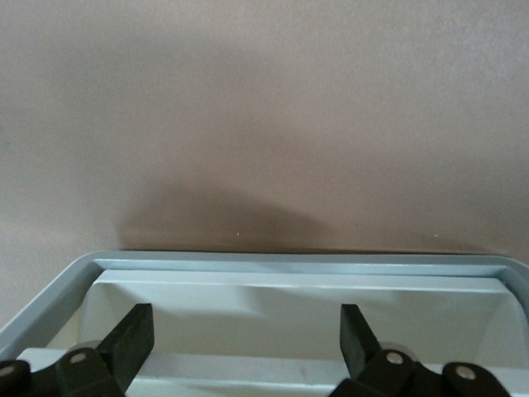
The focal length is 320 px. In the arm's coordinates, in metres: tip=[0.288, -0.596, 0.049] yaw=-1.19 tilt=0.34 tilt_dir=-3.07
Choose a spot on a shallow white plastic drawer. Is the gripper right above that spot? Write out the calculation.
Shallow white plastic drawer: pixel (256, 327)
Where the gripper would land: (254, 286)
Error right in the picture ≈ 0.000 m
Error up in the picture ≈ -0.033 m
Picture right, in the arm's axes = (cos(yaw), sin(yaw)) = (cos(-1.19), sin(-1.19)) = (0.372, -0.928)
Picture up, in the arm's axes = (-sin(yaw), cos(yaw)) = (0.928, 0.372)
Move = error right × picture right + error up × picture up = 0.000 × (0.372, -0.928) + (-0.033) × (0.928, 0.372) = (-0.031, -0.012) m
Goal = tip + move = (0.288, -0.596) + (-0.031, -0.012) = (0.257, -0.608) m
Distance to move = √((-0.031)² + (-0.012)²) = 0.033 m
Lined up (within 0.02 m)? 0.033 ≥ 0.02, so no
